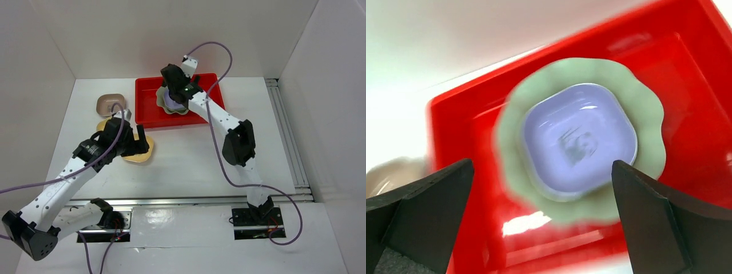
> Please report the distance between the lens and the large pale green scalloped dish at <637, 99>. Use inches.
12.1 in
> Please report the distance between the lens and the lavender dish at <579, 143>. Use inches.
13.8 in
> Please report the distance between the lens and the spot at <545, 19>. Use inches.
15.0 in
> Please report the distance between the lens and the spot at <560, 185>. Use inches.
12.9 in
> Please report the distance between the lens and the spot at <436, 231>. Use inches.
4.1 in
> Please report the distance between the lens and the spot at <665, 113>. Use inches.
13.7 in
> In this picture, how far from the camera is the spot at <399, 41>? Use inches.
14.4 in
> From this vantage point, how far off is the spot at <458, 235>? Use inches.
13.3 in
